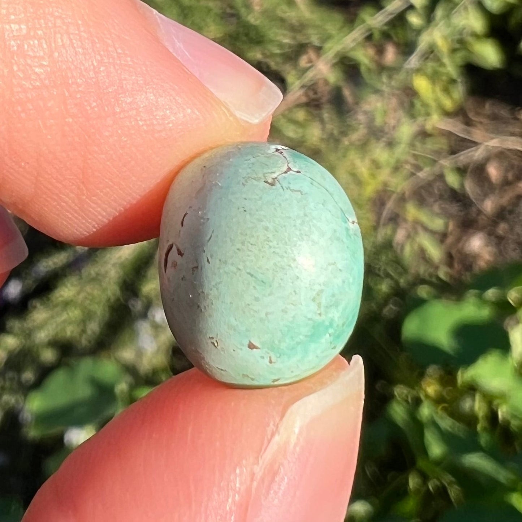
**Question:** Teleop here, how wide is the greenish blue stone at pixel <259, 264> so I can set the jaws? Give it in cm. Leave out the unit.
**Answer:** 1.3

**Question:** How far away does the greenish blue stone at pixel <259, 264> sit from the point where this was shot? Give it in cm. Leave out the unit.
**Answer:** 6.7

